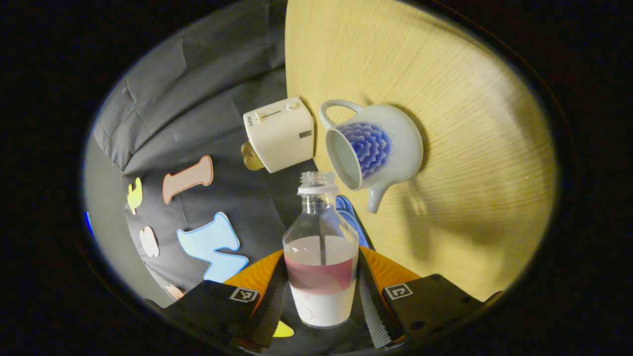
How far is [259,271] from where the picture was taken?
0.298 ft

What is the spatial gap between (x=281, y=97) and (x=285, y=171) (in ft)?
1.008

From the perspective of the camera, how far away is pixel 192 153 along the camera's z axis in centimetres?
54.7

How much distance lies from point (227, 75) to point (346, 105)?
568 mm

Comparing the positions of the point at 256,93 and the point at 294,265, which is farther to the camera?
the point at 256,93

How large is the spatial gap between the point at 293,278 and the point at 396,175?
0.459 feet

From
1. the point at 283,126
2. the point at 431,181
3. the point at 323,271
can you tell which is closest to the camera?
the point at 323,271

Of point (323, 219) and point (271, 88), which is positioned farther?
point (271, 88)

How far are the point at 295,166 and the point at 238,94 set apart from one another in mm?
374

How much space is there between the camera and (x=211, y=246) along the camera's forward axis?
43.9 cm

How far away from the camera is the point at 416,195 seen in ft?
0.567

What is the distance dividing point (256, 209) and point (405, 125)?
50.9 centimetres

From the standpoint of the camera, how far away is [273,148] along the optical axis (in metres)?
0.368

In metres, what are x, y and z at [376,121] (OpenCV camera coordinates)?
(0.055, -0.061, 0.129)

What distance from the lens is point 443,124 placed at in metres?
0.096

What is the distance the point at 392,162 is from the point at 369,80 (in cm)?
11.8

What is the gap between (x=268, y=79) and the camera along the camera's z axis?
44.5 cm

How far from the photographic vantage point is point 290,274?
105mm

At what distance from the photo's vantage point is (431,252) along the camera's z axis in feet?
0.543

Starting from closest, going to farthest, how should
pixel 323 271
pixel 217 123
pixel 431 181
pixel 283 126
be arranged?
pixel 323 271, pixel 431 181, pixel 283 126, pixel 217 123

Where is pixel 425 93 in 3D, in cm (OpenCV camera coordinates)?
(9.8, -9.0, 9.5)

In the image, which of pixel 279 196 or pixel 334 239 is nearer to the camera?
pixel 334 239

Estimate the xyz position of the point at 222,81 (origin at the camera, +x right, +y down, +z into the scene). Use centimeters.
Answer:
(-35.2, -42.0, 39.8)
